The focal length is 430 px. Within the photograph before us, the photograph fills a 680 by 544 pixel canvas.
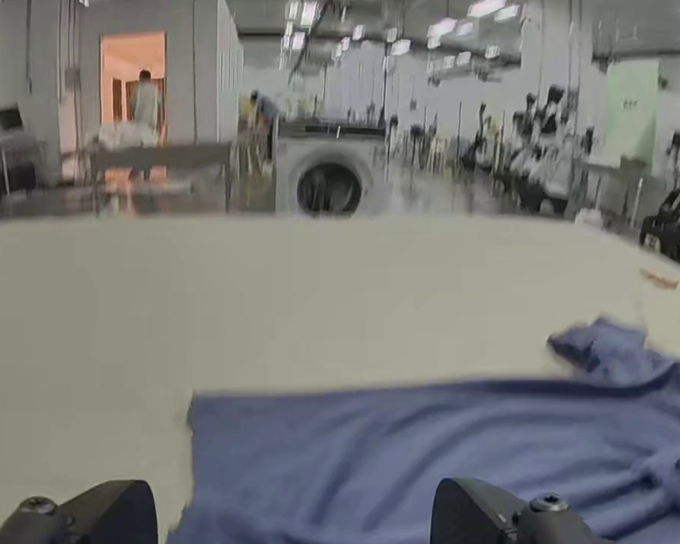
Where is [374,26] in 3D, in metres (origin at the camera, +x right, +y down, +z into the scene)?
(0.813, -5.146, 8.099)

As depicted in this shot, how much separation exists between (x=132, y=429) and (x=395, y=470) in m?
0.24

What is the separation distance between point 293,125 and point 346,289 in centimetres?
166.3

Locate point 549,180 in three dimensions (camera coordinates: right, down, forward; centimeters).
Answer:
(273.1, -119.1, 512.1)

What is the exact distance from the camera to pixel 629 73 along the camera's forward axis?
179.65 inches

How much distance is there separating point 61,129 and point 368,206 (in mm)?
5686

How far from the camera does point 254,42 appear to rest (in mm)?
7508

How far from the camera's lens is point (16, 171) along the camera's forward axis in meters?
4.74

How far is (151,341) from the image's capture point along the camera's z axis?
1.642 feet

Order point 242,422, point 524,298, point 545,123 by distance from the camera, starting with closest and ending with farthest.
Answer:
point 242,422, point 524,298, point 545,123

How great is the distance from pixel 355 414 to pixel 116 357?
0.29 metres

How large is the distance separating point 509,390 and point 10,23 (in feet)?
25.06

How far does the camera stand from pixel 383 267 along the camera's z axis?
32.40 inches

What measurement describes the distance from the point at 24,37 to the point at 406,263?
7.24m

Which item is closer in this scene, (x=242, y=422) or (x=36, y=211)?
(x=242, y=422)

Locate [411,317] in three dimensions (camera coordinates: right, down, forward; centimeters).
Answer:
(10.5, 6.6, 62.2)

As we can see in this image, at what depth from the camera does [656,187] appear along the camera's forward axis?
4317 mm

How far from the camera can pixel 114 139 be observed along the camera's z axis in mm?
1980

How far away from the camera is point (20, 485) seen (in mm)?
252

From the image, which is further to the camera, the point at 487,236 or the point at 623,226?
the point at 623,226

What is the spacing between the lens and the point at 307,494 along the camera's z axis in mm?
300

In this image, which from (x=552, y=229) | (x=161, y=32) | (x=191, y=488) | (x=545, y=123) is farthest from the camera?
(x=161, y=32)

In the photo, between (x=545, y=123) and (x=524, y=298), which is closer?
(x=524, y=298)
